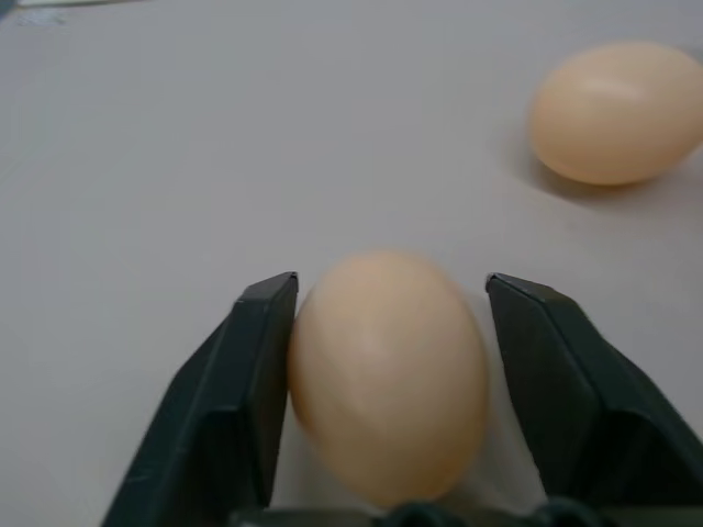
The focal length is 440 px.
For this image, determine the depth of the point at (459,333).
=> 7.7 cm
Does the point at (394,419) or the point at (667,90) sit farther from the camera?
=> The point at (667,90)
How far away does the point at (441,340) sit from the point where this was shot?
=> 7.4 cm
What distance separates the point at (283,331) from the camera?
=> 8.5 cm
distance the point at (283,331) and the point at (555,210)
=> 8.8 cm
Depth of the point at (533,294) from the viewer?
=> 8.1 cm
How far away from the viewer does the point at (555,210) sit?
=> 12.5 cm
